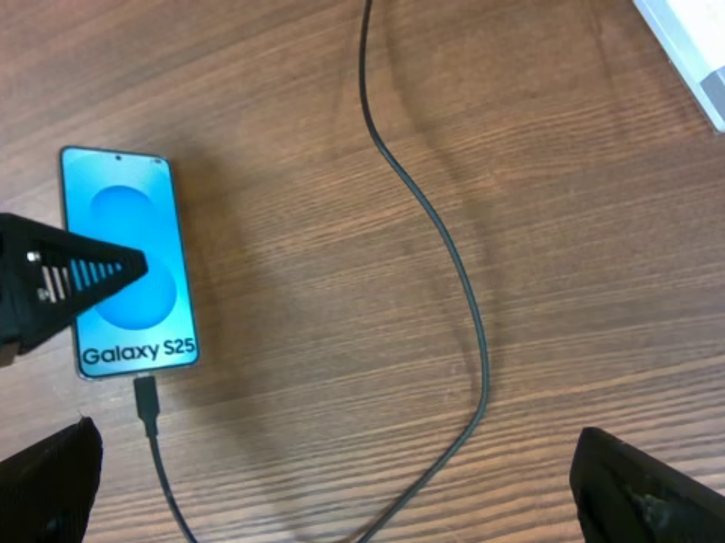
lateral gap from the fingertips to the phone (centimeters) ... left: 12.0
the phone approach depth from fingertips (centimeters) ... 17.4
